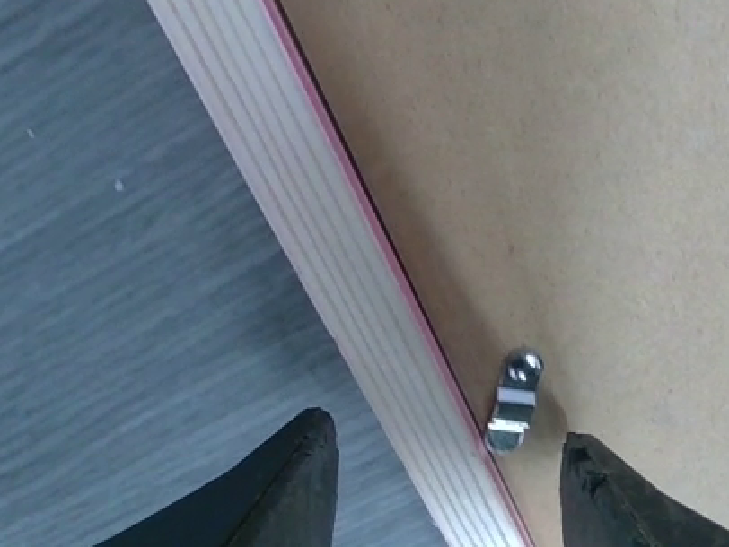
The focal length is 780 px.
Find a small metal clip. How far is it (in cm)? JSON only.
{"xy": [507, 431], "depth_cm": 15.6}
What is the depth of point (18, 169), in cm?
13.0
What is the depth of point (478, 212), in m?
0.136
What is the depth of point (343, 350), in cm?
13.7
